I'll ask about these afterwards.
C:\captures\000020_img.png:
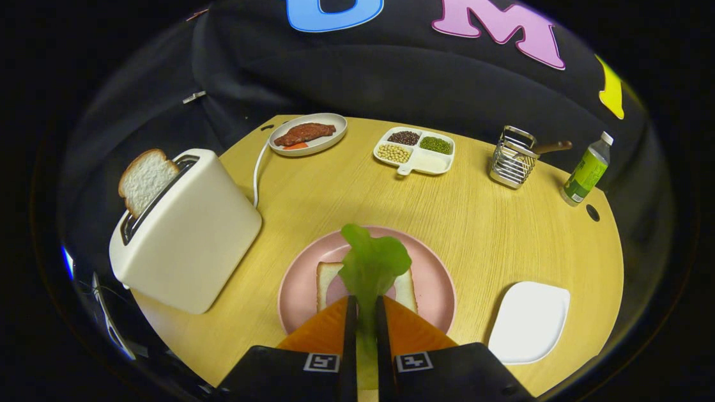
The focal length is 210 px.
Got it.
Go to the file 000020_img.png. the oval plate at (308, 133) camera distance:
19.5 inches.
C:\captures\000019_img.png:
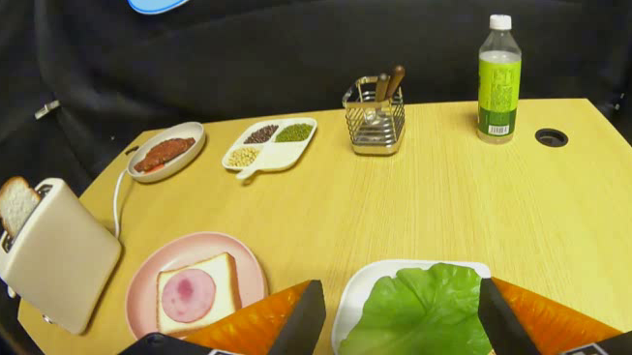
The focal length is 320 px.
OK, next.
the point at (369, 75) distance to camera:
25.4 inches.
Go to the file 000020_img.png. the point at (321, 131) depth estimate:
19.9 inches.
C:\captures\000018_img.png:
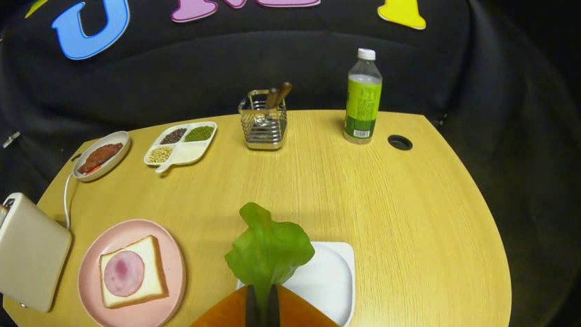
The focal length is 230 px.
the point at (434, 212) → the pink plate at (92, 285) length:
22.2 inches.
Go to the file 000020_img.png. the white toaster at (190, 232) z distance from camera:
7.0 inches.
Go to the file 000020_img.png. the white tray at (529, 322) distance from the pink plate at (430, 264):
7.2 inches.
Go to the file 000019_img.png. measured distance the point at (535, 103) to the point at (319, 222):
19.8 inches.
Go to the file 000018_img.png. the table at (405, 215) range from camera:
12.5 inches.
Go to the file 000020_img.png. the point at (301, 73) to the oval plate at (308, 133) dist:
11.9 inches.
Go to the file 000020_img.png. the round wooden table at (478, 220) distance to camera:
11.7 inches.
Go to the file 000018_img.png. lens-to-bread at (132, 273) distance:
8.4 inches.
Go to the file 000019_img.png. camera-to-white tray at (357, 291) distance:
11.7 inches.
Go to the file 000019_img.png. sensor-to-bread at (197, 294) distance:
12.2 inches.
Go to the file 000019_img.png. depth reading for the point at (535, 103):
20.1 inches.
